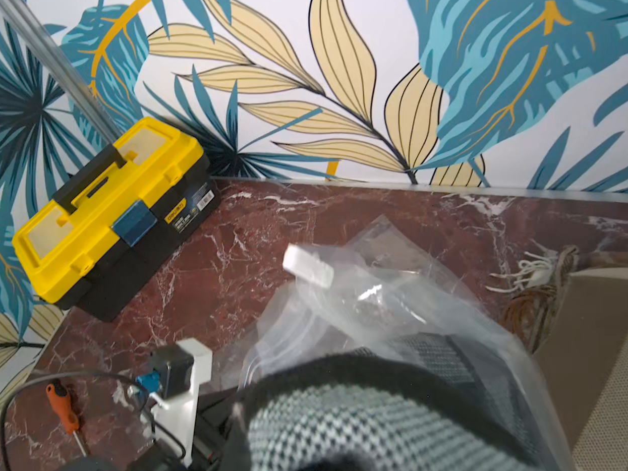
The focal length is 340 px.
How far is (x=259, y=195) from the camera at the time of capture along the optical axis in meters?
0.707

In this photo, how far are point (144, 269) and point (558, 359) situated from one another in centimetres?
61.9

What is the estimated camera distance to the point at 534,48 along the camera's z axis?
456mm

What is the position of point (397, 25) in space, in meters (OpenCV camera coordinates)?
(0.103, -0.253, 0.464)

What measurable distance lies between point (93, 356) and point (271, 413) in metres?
0.654

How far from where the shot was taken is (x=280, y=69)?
54.4cm

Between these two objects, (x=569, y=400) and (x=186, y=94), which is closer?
(x=569, y=400)

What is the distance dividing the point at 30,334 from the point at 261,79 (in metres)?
0.671

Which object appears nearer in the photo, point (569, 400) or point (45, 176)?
point (569, 400)

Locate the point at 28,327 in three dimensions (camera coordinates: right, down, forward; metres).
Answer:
(-0.596, 0.180, 0.619)

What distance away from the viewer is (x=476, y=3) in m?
0.430

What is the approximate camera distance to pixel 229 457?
0.073 meters

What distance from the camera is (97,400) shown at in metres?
0.524

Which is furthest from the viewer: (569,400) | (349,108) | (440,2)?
(349,108)

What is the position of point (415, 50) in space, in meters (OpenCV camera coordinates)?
(0.130, -0.231, 0.484)

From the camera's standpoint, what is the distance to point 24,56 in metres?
0.567

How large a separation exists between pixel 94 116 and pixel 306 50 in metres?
0.518

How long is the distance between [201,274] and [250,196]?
188 millimetres

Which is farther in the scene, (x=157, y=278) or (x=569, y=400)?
(x=157, y=278)

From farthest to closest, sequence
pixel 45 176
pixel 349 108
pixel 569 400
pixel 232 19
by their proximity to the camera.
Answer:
pixel 45 176 > pixel 349 108 > pixel 232 19 > pixel 569 400

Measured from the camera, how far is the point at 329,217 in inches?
25.18

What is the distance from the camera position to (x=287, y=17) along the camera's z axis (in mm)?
479

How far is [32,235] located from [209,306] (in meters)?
0.327
